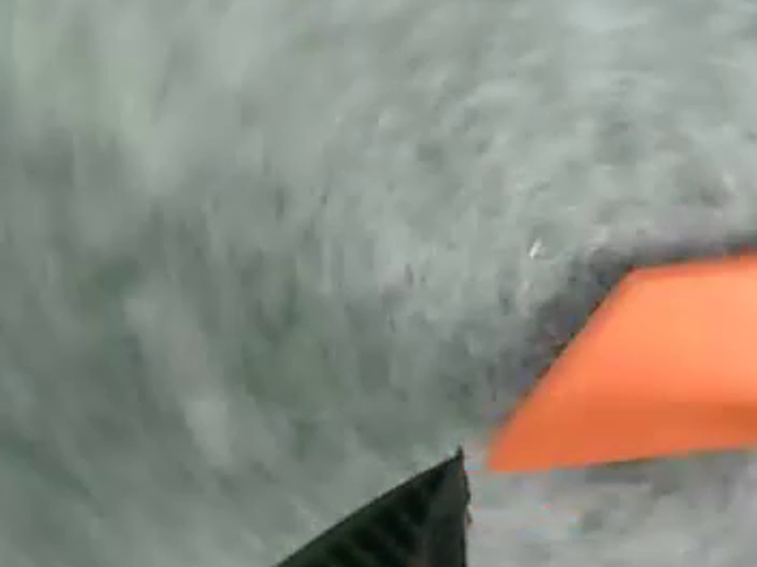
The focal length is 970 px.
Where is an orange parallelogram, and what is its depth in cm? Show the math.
Pixel: (753, 372)
Endpoints: (733, 253), (756, 443)
Apparent size = √((756 − 733)² + (443 − 253)²) = 191 px
Actual size ≈ 2.6 cm
Depth = focal length × actual size ÷ apparent size = 970 × 2.6 ÷ 191 = 13.2 cm
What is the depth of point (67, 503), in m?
0.162
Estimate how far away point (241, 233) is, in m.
0.145
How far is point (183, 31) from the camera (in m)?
0.138
